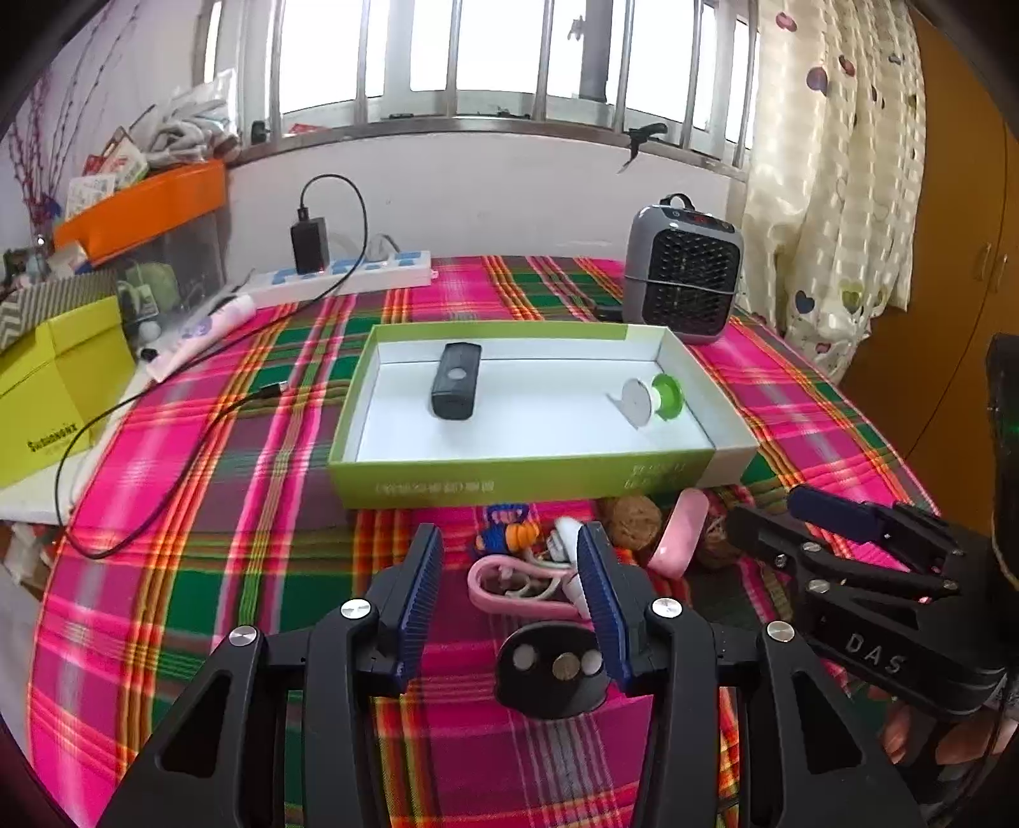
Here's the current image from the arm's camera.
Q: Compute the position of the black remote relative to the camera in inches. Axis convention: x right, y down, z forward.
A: (-1.3, -1.0, 9.4)
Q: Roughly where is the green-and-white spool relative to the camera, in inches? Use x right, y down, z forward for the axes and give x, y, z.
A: (3.8, -0.9, 9.5)
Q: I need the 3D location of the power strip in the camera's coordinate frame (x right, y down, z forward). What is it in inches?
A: (-7.5, -7.2, 15.8)
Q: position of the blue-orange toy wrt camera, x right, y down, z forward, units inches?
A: (0.0, 1.8, 6.6)
